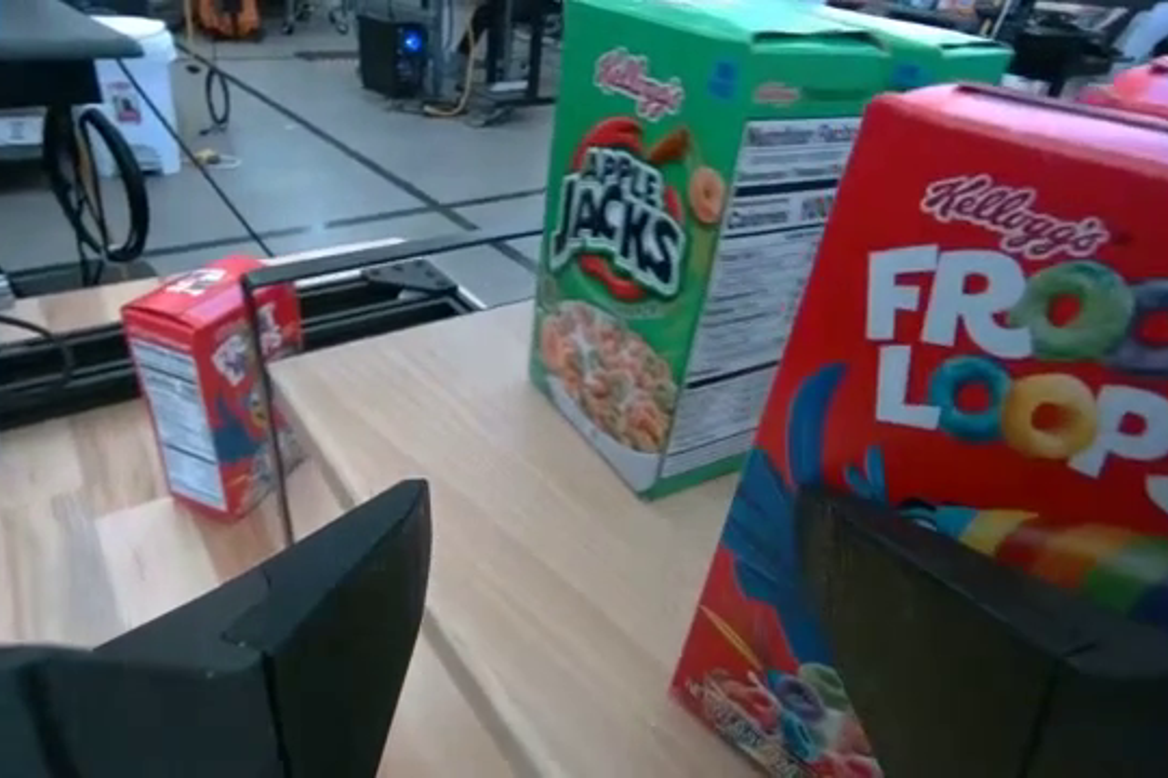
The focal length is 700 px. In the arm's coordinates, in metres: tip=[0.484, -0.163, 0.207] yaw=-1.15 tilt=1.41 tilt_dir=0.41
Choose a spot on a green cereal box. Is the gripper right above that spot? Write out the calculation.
Green cereal box: pixel (719, 89)
Where the gripper would land: (588, 751)
Offset right in the picture ~ 0.020 m
Offset up in the picture ~ 0.072 m
Picture right, in the arm's axes = (cos(yaw), sin(yaw)) = (cos(-1.15), sin(-1.15)) = (0.408, -0.913)
Picture up, in the arm's axes = (-sin(yaw), cos(yaw)) = (0.913, 0.408)
Move = offset right * picture right + offset up * picture up = 0.020 * (0.408, -0.913) + 0.072 * (0.913, 0.408) = (0.074, 0.011) m
New position = tip + move = (0.484, -0.163) + (0.074, 0.011) = (0.558, -0.152) m
Distance to move = sqrt(0.074**2 + 0.011**2) = 0.075 m
Lined up (within 0.02 m)? 0.075 >= 0.02, so no
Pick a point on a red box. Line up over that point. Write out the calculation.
Red box: pixel (184, 323)
Where the gripper would land: (588, 751)
Offset right in the picture ~ -0.176 m
Offset up in the picture ~ 0.205 m
Picture right, in the arm's axes = (cos(yaw), sin(yaw)) = (cos(-1.15), sin(-1.15)) = (0.408, -0.913)
Picture up, in the arm's axes = (-sin(yaw), cos(yaw)) = (0.913, 0.408)
Move = offset right * picture right + offset up * picture up = -0.176 * (0.408, -0.913) + 0.205 * (0.913, 0.408) = (0.115, 0.244) m
New position = tip + move = (0.484, -0.163) + (0.115, 0.244) = (0.599, 0.081) m
Distance to move = sqrt(0.115**2 + 0.244**2) = 0.270 m
Lined up to begin with (within 0.02 m)? 0.270 >= 0.02, so no
